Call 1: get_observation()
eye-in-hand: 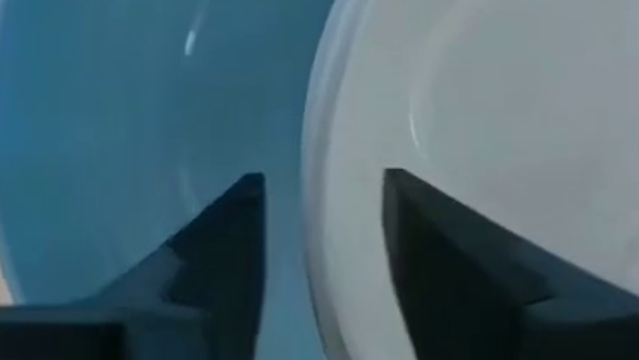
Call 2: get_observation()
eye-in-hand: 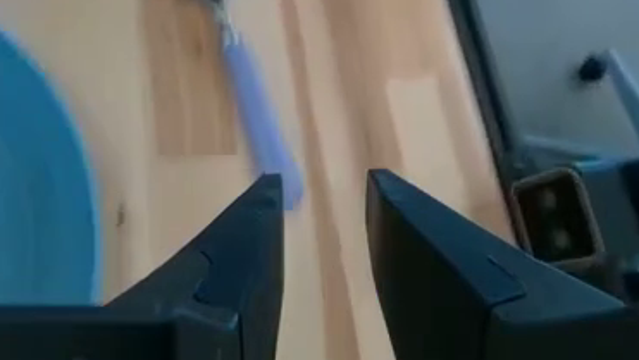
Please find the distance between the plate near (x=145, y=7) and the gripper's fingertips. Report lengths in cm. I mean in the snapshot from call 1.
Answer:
roughly 5.9 centimeters
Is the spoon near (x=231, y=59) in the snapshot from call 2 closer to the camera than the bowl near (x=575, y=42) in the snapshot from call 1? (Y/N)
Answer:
N
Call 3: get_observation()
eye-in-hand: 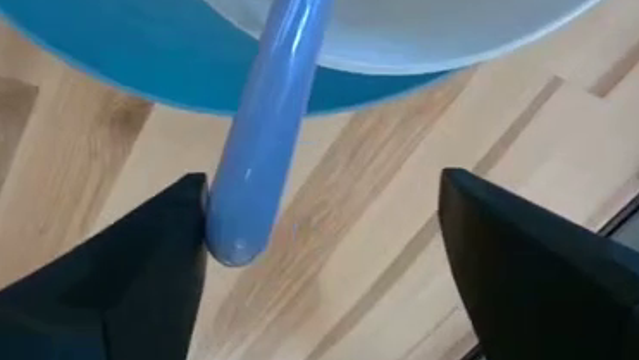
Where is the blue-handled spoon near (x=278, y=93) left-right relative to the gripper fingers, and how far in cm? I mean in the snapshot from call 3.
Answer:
0.9 centimeters to the left
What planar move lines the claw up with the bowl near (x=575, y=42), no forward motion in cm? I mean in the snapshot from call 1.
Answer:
6.2 centimeters to the right / 2.3 centimeters up
